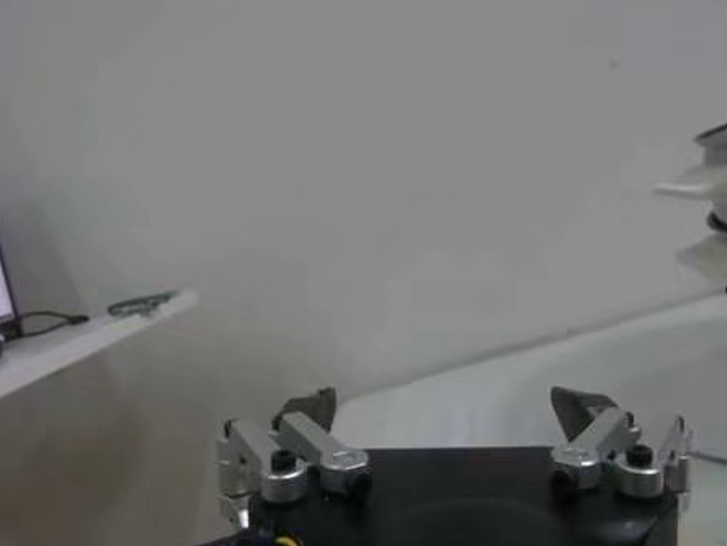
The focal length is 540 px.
Q1. Please tell me the depth of the surface at (x=499, y=56) as seen from the camera. (in millimeters)
A1. around 663 millimeters

Q2. Which is the more distant of the surface at (x=337, y=125) and the surface at (x=539, y=388)?
A2. the surface at (x=337, y=125)

Q3. what depth is the surface at (x=409, y=58) at
(in millimeters)
A3. around 685 millimeters

Q4. Quick check: how far is the surface at (x=95, y=180) from the surface at (x=494, y=332) (millimeters)?
A4. around 607 millimeters

Q5. What's the depth of the surface at (x=95, y=180) in this frame (millimeters)?
A5. around 806 millimeters

